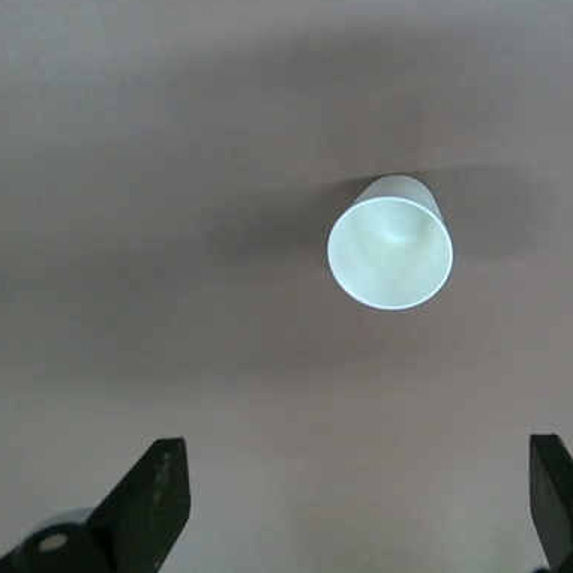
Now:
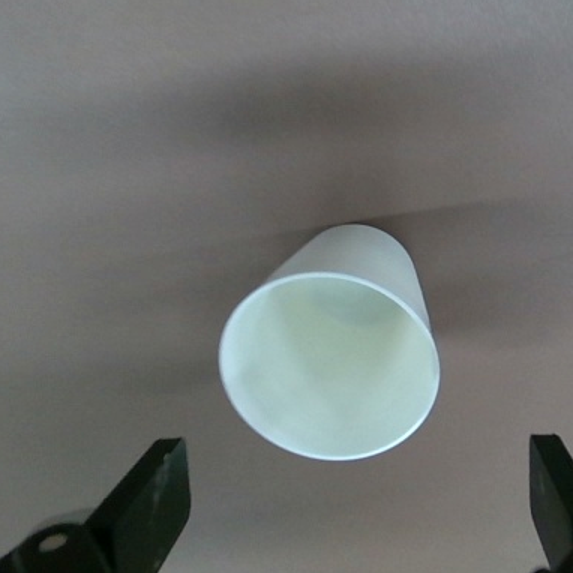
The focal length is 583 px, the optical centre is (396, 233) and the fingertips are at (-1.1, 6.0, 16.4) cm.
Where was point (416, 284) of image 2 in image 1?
[441, 212]
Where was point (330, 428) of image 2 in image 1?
[383, 293]
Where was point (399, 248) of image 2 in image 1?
[429, 191]
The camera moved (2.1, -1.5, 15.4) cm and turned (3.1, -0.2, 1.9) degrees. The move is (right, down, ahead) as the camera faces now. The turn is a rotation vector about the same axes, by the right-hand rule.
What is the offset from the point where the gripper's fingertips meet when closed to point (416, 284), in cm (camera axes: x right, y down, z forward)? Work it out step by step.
In image 1: (441, 212)
Lens distortion: small
Without the rotation = (441, 212) rotated by (-3.1, 0.2, -1.9) degrees = (443, 242)
Disparity in y = 242 - 284 = -42 px
Pixels from centre = 242 - 233 = 9 px
Depth = (focal length * move down - pixels from centre * move ahead) / disparity = (583 * (-1.5) - 9 * 15.4) / (-42) = (-874.5 - 138.6) / (-42) = -1013.1 / (-42) = 24.1 cm
Right of the camera = (x - centre x) * depth / focal length = (416 - 396) * 24.1 / 583 = 0.8 cm
Down from the camera = (y - centre y) * depth / focal length = (284 - 233) * 24.1 / 583 = 2.1 cm
Offset = (right, down, depth) - fingertips = (0.8, 2.1, 24.1) - (-1.1, 6.0, 16.4) = (1.9, -3.9, 7.7) cm
If I closed now, would that point be between the fingertips? no
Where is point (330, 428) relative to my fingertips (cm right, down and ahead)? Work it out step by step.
In image 1: (383, 293)
Lens distortion: small
Without the rotation = (383, 293) rotated by (-3.1, 0.2, -1.9) degrees = (387, 325)
Disparity in y = 325 - 428 = -103 px
Pixels from centre = 325 - 233 = 92 px
Depth = (focal length * move down - pixels from centre * move ahead) / disparity = (583 * (-1.5) - 92 * 15.4) / (-103) = (-874.5 - 1416.8) / (-103) = -2291.3 / (-103) = 22.2 cm
Right of the camera = (x - centre x) * depth / focal length = (330 - 396) * 22.2 / 583 = -2.5 cm
Down from the camera = (y - centre y) * depth / focal length = (428 - 233) * 22.2 / 583 = 7.4 cm
Offset = (right, down, depth) - fingertips = (-2.5, 7.4, 22.2) - (-1.1, 6.0, 16.4) = (-1.4, 1.4, 5.8) cm
If I closed now, would that point be between the fingertips? no
